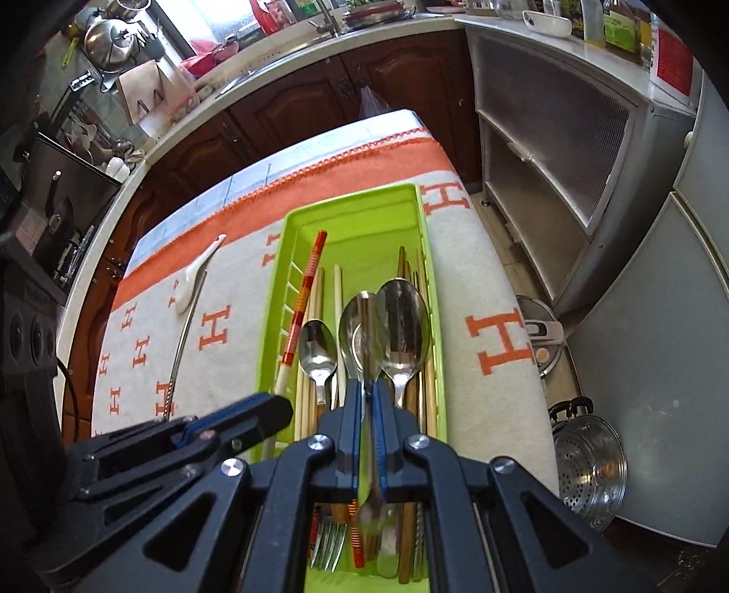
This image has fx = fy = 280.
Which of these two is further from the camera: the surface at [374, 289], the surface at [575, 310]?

the surface at [575, 310]

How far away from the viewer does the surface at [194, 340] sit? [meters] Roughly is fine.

0.27 metres

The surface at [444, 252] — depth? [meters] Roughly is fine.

0.22 metres

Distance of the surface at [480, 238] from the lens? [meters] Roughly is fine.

0.22 metres

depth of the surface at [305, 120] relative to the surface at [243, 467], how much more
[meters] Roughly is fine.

0.63 metres

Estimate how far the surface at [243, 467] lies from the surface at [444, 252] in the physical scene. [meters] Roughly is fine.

0.21 metres

